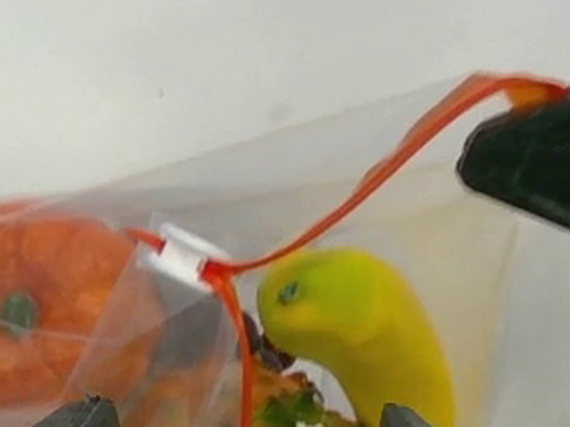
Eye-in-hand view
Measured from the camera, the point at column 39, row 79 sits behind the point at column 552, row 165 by twenty-eight centimetres.
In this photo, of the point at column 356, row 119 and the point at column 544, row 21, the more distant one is the point at column 544, row 21.
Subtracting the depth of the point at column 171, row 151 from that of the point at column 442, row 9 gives seventeen centimetres.
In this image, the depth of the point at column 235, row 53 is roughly fifty-three centimetres.
